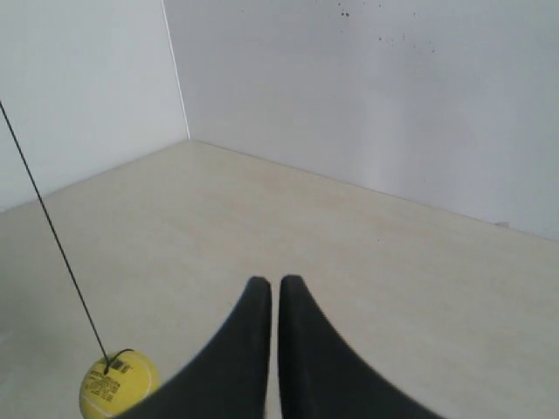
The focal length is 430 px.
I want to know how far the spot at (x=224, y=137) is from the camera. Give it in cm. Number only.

107.8

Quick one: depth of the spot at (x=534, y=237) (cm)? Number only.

65.6

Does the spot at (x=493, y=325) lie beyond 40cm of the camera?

yes

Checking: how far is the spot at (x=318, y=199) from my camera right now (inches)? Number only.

32.6

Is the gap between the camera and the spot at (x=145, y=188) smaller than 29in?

no

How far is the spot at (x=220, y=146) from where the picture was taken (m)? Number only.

1.102

